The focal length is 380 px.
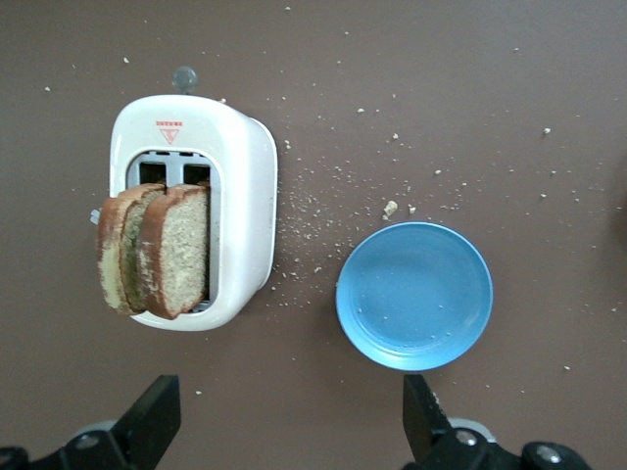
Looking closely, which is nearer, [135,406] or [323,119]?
[135,406]

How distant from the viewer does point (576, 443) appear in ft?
1.731

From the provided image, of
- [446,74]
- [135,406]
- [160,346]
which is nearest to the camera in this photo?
[135,406]

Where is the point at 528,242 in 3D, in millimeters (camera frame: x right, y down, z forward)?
(273, 4, 487)

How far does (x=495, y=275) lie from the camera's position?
0.497 metres

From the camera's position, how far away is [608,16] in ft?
1.443

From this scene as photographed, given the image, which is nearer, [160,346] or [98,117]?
[98,117]

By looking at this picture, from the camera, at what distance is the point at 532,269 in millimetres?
493

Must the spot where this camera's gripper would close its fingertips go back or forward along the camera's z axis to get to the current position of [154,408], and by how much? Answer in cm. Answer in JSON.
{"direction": "back", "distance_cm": 3.8}

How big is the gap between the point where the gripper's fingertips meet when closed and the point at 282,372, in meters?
0.398

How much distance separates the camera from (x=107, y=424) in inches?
22.40

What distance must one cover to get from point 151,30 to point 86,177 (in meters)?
0.210

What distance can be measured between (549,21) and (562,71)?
61 mm

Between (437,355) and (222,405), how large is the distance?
31.5cm

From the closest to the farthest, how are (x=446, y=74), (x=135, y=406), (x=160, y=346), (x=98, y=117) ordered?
1. (x=135, y=406)
2. (x=446, y=74)
3. (x=98, y=117)
4. (x=160, y=346)

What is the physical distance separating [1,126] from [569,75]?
2.397 ft

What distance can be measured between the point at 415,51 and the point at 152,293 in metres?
0.404

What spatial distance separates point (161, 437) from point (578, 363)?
1.851 ft

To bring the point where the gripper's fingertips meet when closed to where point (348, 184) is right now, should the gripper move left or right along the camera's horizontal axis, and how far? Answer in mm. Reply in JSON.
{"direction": "right", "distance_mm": 51}

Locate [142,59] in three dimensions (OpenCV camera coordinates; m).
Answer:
(-0.222, -0.230, 0.480)

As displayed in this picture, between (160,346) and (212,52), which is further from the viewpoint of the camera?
(160,346)

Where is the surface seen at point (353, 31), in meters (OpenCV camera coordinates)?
(0.044, -0.253, 0.460)

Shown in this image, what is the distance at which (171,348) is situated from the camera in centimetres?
54.3

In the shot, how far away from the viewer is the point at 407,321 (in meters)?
0.510

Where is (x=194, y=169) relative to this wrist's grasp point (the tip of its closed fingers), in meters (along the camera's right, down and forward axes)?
(-0.105, -0.128, 0.193)

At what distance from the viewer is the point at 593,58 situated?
44.8 cm

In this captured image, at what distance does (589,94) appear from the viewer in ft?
1.490
